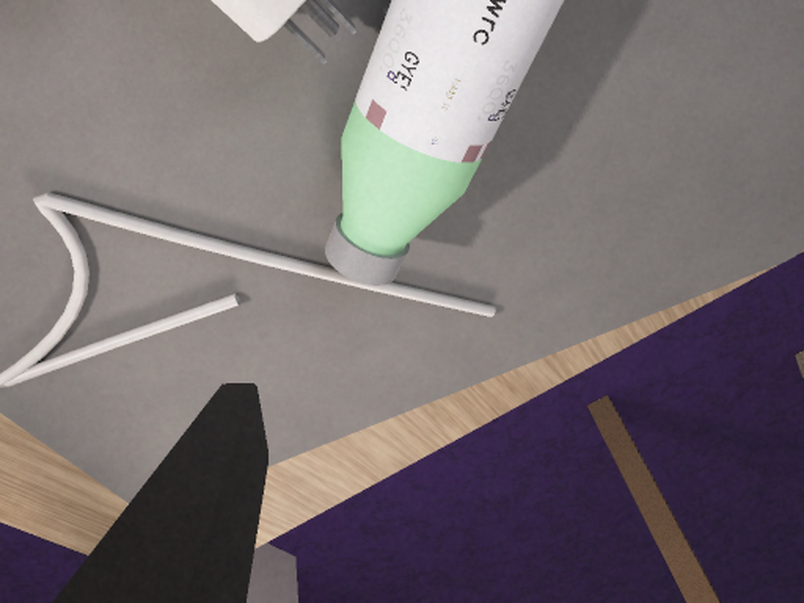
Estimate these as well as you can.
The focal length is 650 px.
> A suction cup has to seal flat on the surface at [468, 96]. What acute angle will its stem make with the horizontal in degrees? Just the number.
88
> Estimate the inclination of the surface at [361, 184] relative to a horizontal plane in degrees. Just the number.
53
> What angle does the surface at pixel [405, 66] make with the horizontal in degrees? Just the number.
49
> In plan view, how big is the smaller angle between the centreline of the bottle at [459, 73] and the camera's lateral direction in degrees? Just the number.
68
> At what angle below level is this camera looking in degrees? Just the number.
48
